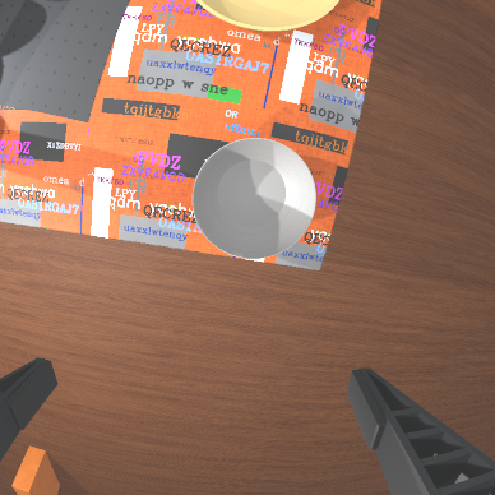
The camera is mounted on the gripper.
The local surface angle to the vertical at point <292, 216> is 40 degrees.
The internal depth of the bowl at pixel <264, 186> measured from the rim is 39 mm.
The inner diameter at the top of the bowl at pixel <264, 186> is 130 mm.
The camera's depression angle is 70 degrees.
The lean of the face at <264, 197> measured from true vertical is 90 degrees.
